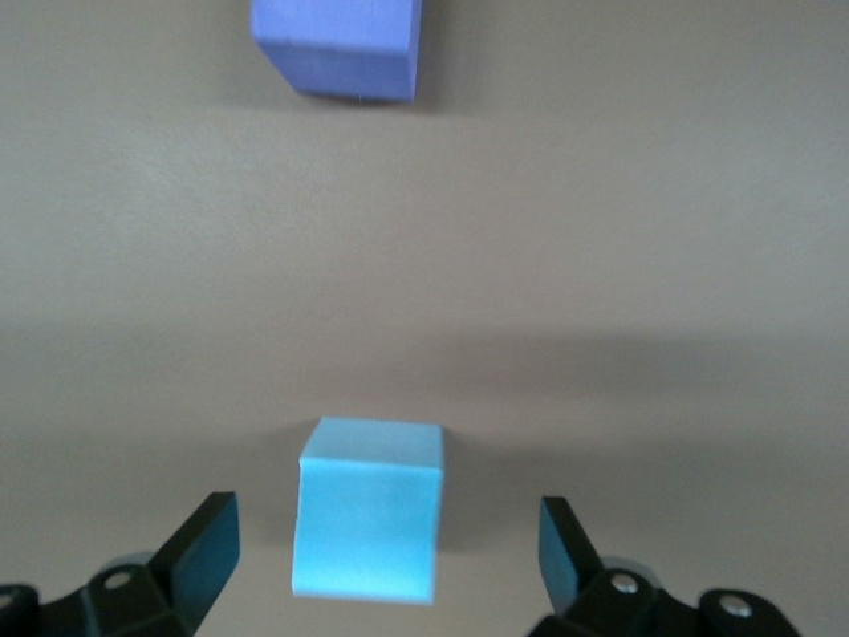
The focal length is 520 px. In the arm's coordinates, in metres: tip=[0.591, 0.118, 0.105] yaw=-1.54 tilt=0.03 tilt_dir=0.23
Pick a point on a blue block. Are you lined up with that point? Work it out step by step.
Blue block: pixel (369, 496)
Going straight down, the gripper lands at: (403, 437)
Offset right in the picture ~ -0.014 m
Offset up in the picture ~ -0.018 m
Picture right, in the arm's axes = (cos(yaw), sin(yaw)) = (cos(-1.54), sin(-1.54)) = (0.031, -1.000)
Picture up, in the arm's axes = (-sin(yaw), cos(yaw)) = (1.000, 0.031)
Move = offset right * picture right + offset up * picture up = -0.014 * (0.031, -1.000) + (-0.018) * (1.000, 0.031) = (-0.018, 0.013) m
Target = tip + move = (0.591, 0.118) + (-0.018, 0.013) = (0.573, 0.131) m
Distance to move = sqrt((-0.018)**2 + 0.013**2) = 0.022 m
Lined up (within 0.02 m)? 0.022 >= 0.02, so no
